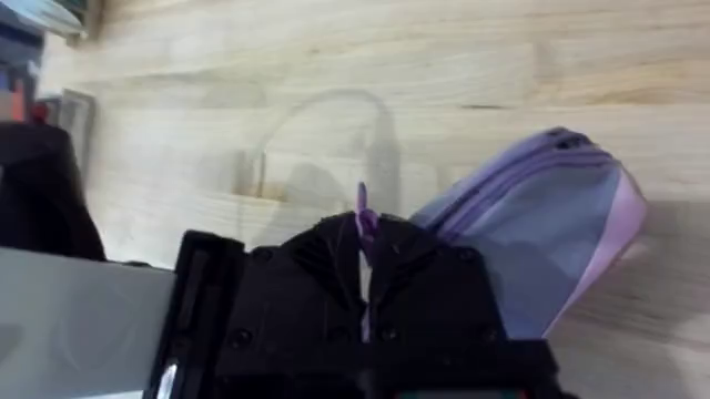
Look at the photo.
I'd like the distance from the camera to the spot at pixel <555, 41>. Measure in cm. 27.6 cm
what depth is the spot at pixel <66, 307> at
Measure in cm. 16.1 cm
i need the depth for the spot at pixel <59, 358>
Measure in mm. 160 mm
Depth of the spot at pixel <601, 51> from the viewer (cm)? 26.0 cm
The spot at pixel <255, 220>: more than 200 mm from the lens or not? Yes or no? yes
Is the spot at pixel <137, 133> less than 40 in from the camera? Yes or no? yes
